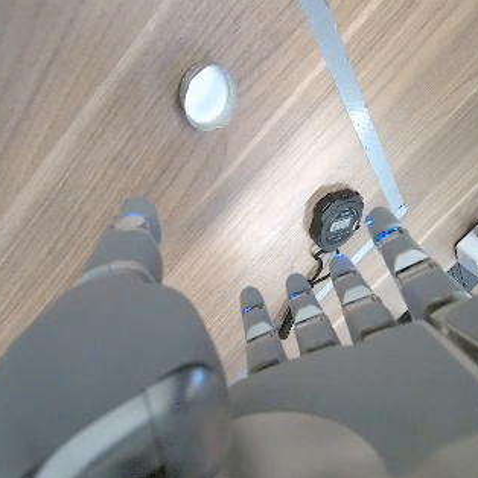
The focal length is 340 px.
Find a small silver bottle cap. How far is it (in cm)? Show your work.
Pixel: (207, 96)
Edges: (182, 105), (234, 88)
Apparent size = sqrt((234 - 182)^2 + (105 - 88)^2) = 55 px
Actual size ≈ 4.0 cm
Depth = focal length * actual size / apparent size = 340 * 4.0 / 55 = 24.7 cm
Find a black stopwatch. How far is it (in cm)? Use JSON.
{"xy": [341, 216], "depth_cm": 36.2}
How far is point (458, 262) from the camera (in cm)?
63.7
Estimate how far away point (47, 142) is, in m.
0.210
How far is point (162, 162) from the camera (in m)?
0.251
